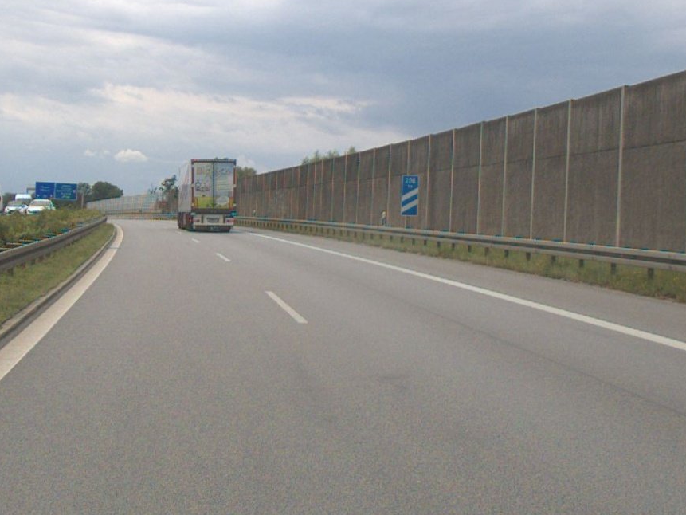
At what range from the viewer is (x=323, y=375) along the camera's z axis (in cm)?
1164

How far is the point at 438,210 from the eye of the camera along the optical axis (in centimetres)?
5010

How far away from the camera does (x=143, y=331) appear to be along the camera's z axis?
15424mm

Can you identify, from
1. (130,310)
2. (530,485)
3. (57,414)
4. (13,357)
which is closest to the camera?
(530,485)

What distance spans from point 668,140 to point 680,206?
1.57 m

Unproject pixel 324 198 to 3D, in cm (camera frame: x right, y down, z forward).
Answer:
(-112, -342, 7818)

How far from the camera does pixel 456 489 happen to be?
7.08 metres

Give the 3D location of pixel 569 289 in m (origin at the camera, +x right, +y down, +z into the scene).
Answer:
(4.10, 0.55, 24.08)

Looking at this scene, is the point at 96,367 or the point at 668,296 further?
the point at 668,296

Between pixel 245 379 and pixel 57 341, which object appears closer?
pixel 245 379

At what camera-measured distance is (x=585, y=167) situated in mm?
33924

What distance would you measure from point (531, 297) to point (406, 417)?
1251cm

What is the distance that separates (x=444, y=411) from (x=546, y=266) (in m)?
20.7

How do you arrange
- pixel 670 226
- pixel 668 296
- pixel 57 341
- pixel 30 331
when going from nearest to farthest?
pixel 57 341 → pixel 30 331 → pixel 668 296 → pixel 670 226

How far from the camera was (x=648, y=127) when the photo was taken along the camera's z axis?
1171 inches

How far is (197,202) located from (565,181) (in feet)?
129

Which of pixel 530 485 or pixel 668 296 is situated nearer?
pixel 530 485

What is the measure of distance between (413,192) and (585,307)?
30992mm

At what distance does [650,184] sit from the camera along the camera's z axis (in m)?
29.5

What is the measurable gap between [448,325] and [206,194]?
56683mm

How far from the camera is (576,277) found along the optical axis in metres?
28.1

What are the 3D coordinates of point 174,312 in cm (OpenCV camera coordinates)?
(-240, 75, 1820)

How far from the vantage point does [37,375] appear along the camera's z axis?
37.1 feet
